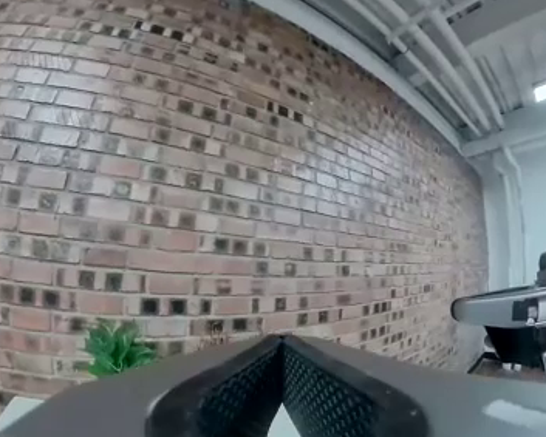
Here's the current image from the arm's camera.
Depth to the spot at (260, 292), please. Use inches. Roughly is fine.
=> Estimated at 28 inches.
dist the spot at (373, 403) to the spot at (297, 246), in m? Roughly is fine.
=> Somewhere around 0.76 metres.
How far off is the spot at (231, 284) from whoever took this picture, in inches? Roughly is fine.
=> I'd estimate 27 inches.
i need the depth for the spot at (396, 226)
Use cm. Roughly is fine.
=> 116 centimetres.
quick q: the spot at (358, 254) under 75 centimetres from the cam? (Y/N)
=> N
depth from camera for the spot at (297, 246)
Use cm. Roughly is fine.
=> Looks like 81 centimetres.
